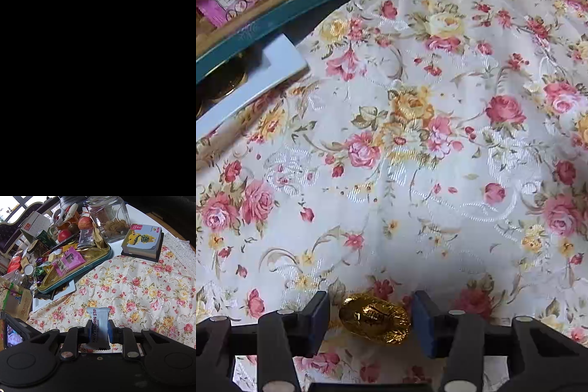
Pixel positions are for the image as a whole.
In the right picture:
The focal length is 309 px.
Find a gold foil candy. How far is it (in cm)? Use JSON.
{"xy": [374, 324], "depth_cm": 16.4}
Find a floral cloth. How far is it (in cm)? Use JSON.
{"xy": [409, 172], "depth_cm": 18.2}
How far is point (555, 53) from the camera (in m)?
0.186
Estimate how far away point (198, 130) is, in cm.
18.7
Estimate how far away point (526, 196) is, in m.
0.169
